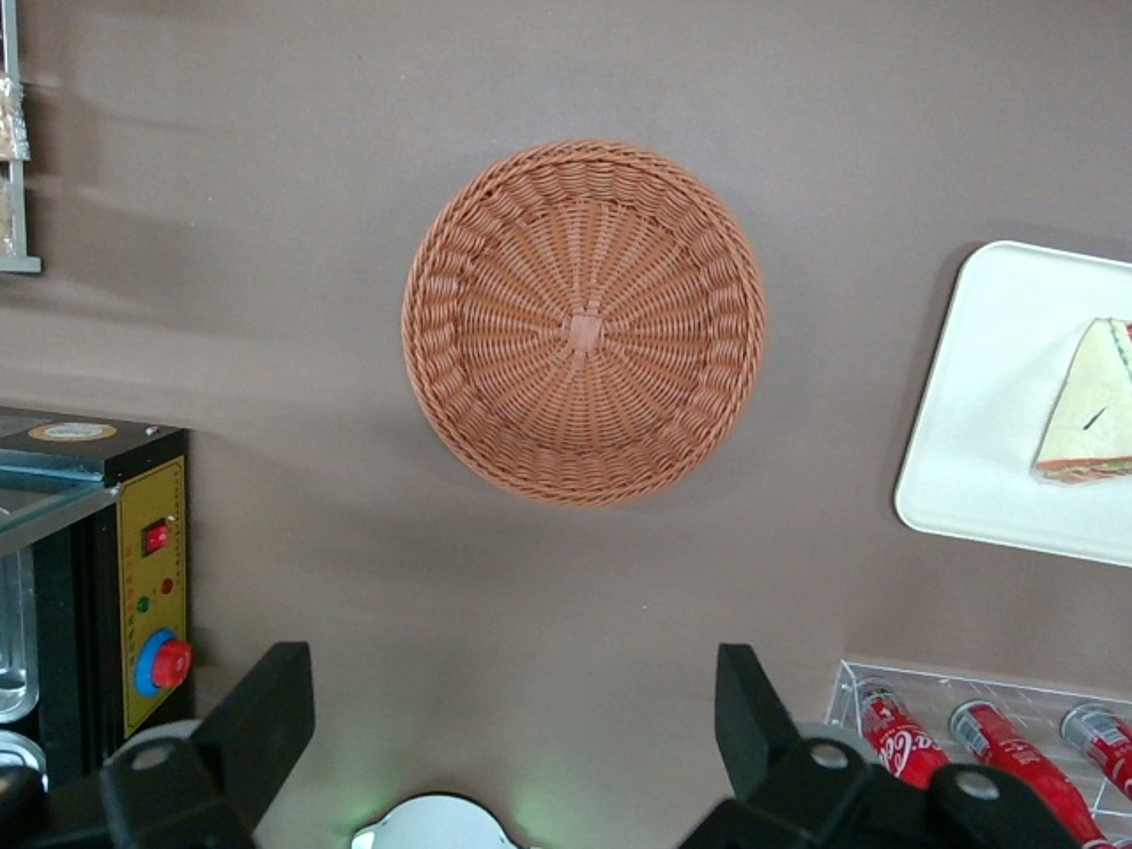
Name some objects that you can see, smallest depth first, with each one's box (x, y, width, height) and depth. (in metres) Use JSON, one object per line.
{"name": "black and yellow oven", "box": [0, 407, 193, 378], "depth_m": 0.541}
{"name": "sandwich", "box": [1035, 318, 97, 165], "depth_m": 0.574}
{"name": "red soda can", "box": [856, 677, 94, 112], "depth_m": 0.588}
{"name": "round wicker basket", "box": [402, 140, 364, 366], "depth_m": 0.594}
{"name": "white rectangular tray", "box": [895, 242, 237, 324], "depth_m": 0.597}
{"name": "red soda can", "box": [950, 700, 163, 149], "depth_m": 0.637}
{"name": "clear plastic package", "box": [826, 660, 306, 180], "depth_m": 0.681}

